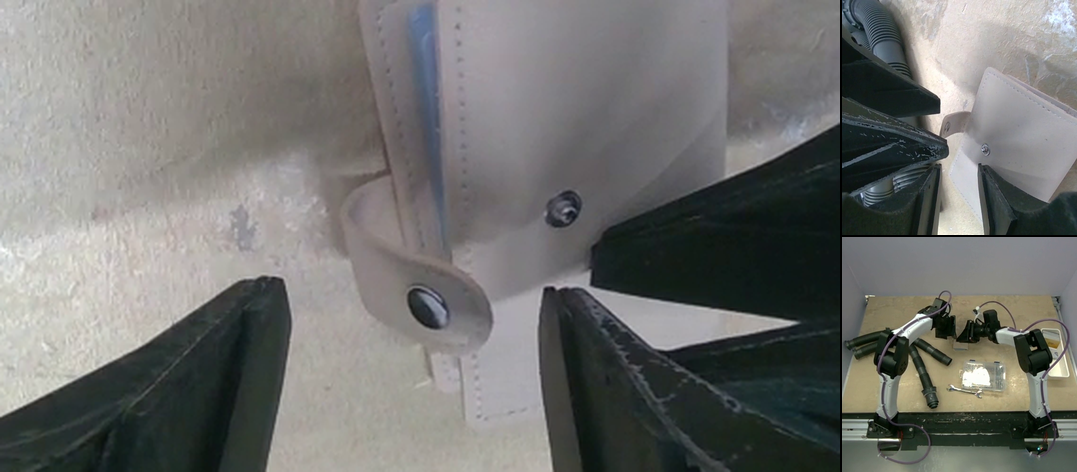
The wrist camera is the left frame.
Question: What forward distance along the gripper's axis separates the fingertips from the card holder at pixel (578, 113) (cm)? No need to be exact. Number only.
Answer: 4

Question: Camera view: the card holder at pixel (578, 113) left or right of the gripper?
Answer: right

